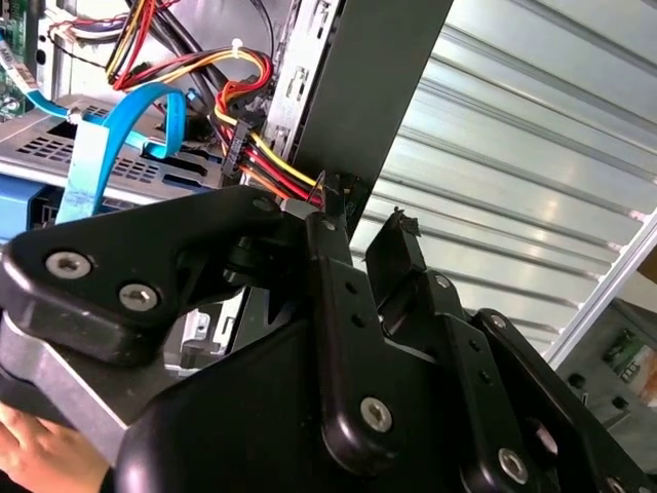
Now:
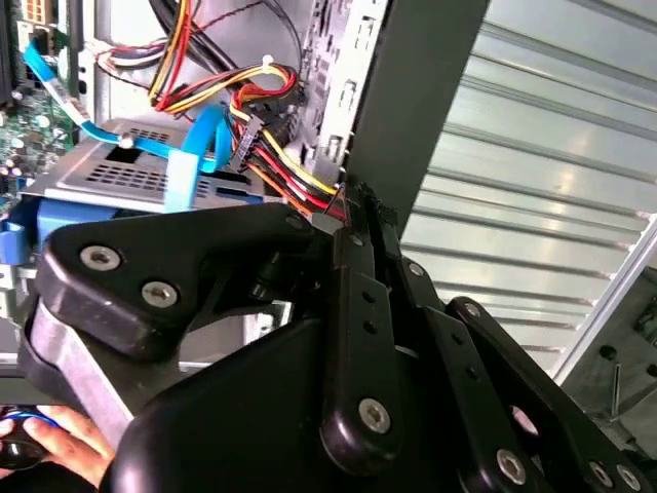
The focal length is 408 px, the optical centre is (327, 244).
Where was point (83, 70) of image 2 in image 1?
[43, 39]
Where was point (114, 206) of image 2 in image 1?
[42, 182]
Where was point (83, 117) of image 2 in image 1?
[29, 86]
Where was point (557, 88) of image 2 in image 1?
[538, 110]
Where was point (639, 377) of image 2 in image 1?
[604, 408]
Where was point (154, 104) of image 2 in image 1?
[111, 82]
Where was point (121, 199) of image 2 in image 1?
[52, 175]
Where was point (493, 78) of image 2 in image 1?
[474, 93]
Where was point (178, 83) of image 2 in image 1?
[138, 62]
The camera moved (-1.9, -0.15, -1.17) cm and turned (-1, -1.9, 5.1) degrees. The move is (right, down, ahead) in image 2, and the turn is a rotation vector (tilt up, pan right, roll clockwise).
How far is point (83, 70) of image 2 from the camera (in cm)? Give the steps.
Same point in image 1: (43, 39)
Lens distortion: small
Without the rotation = (43, 39) rotated by (1, 1.9, -5.1) degrees = (43, 60)
Parallax in x = 43 − 83 = -40 px
Pixels from centre = 43 − 327 = -284 px
Depth = (focal length × move right − pixels from centre × move ahead) ÷ parallax = (408 × (-1.9) − (-284) × (-1.17)) ÷ (-40) = (-775.2 − 332.28) ÷ (-40) = -1107.48 ÷ (-40) = 27.7 cm
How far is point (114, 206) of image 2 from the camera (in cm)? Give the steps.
Same point in image 1: (42, 182)
Lens distortion: small
Without the rotation = (42, 182) rotated by (1, 1.9, -5.1) degrees = (57, 201)
Parallax in x = 57 − 114 = -57 px
Pixels from centre = 57 − 327 = -270 px
Depth = (focal length × move right − pixels from centre × move ahead) ÷ parallax = (408 × (-1.9) − (-270) × (-1.17)) ÷ (-57) = (-775.2 − 315.9) ÷ (-57) = -1091.1 ÷ (-57) = 19.1 cm
